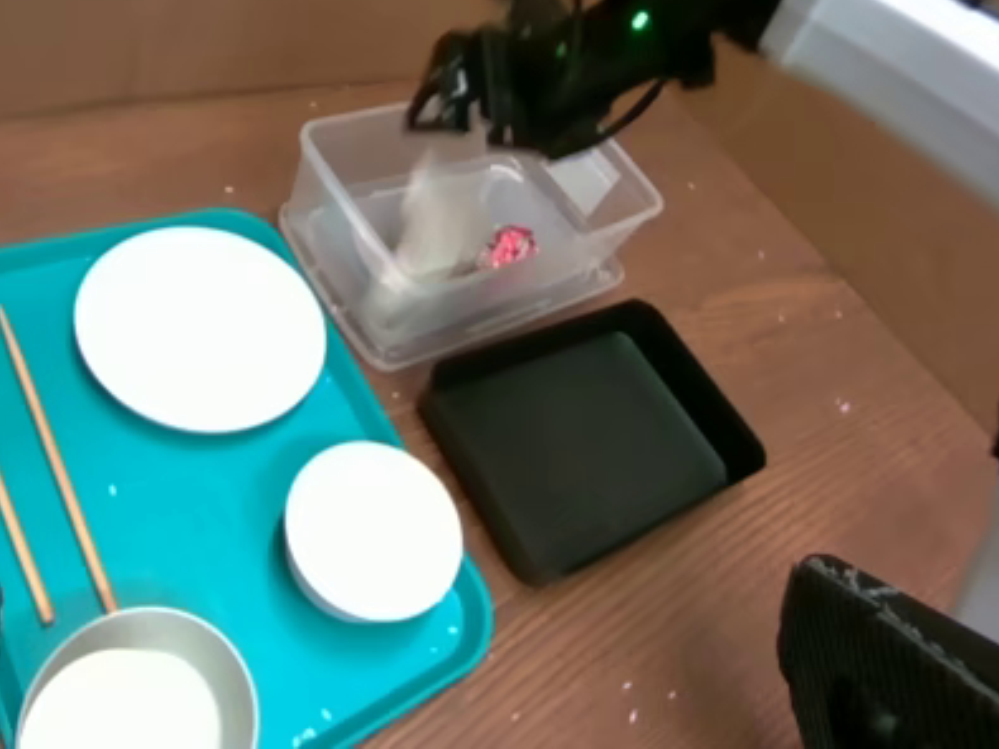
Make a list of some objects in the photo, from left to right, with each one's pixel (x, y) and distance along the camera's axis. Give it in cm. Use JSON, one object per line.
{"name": "white plate", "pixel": [190, 330], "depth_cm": 62.6}
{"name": "clear plastic container", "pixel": [342, 218], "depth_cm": 64.4}
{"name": "white plate", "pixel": [373, 535], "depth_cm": 54.8}
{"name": "red wrapped candy", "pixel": [512, 244], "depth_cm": 77.9}
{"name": "black square tray", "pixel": [575, 439], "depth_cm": 69.2}

